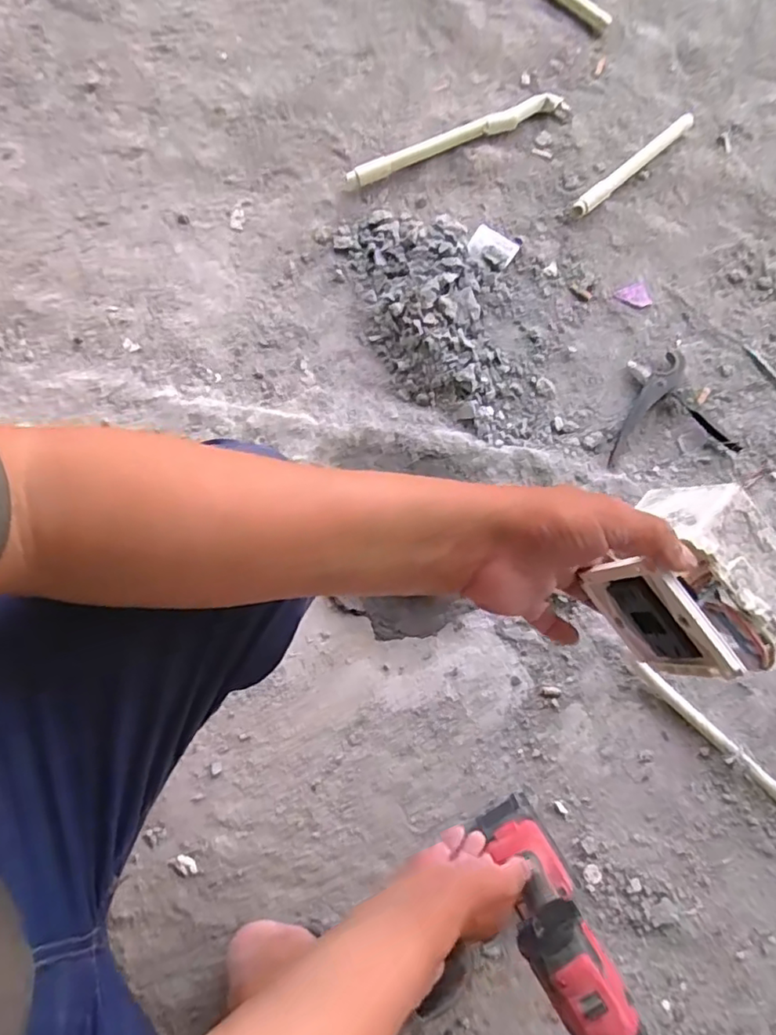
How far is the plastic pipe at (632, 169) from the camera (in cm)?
78.1
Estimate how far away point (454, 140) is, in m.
0.78
